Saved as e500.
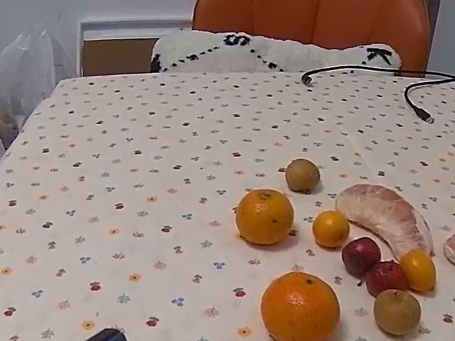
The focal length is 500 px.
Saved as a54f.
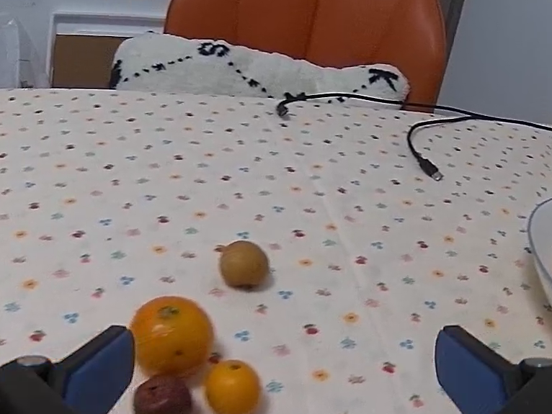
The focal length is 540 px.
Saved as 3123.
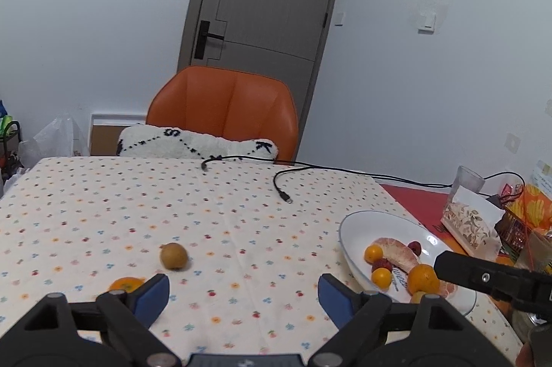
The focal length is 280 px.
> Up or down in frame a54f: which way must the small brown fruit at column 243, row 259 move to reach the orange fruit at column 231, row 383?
down
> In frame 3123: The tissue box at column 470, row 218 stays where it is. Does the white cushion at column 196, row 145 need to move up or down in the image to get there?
down
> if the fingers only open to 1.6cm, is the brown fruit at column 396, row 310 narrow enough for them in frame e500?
No
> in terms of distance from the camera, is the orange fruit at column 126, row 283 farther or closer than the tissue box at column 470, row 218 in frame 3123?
closer
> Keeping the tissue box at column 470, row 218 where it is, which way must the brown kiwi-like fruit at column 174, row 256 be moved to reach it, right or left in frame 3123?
right
